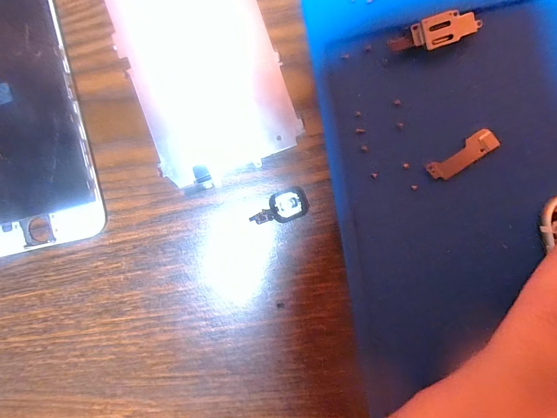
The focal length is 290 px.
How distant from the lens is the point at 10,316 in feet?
0.43

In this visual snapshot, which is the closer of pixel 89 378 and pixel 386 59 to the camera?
pixel 386 59

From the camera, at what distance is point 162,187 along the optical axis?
4.80 inches

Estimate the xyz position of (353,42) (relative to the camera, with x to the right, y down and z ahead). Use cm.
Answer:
(2.8, -6.3, 10.8)

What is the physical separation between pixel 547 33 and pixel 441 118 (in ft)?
0.15

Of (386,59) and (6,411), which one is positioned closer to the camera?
(386,59)

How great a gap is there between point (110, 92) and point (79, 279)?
0.270ft

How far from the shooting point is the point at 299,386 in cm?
12.2

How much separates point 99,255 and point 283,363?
9.2 cm

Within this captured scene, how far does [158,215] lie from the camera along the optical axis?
0.402 ft

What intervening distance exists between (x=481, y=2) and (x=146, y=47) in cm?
13.0

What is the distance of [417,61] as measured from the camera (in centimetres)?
10.6

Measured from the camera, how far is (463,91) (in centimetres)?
10.6

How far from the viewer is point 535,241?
0.11m

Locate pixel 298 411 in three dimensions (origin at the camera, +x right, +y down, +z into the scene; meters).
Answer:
(0.009, 0.086, 0.122)

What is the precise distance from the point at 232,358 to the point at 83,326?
68 mm

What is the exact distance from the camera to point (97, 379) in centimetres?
13.0

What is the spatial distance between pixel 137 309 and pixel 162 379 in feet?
0.11

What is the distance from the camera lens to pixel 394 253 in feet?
0.37

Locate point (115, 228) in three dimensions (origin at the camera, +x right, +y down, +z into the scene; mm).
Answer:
(-70, 8, 124)
